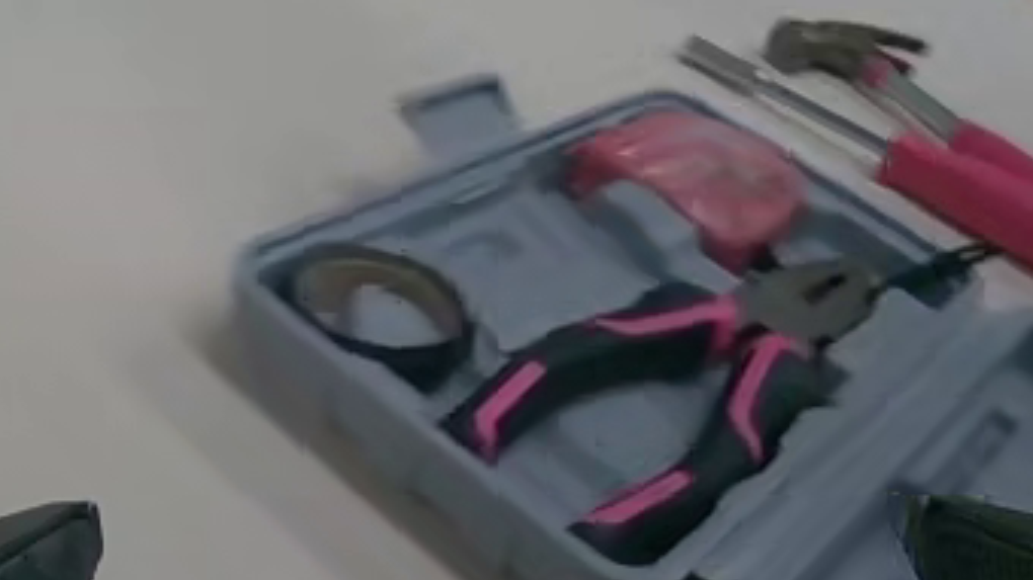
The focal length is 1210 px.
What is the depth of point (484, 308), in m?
0.28
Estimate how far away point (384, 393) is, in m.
0.24
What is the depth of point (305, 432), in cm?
25.2
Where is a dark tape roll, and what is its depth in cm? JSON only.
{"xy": [329, 271], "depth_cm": 27.6}
